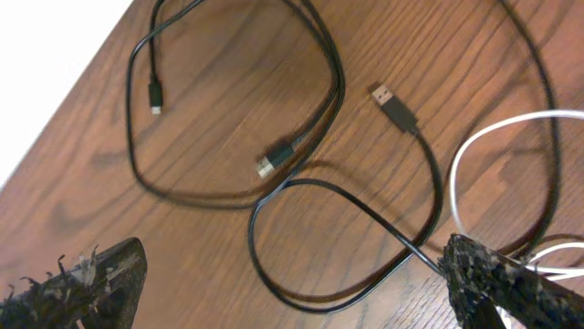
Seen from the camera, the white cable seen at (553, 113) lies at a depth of 22 centimeters.
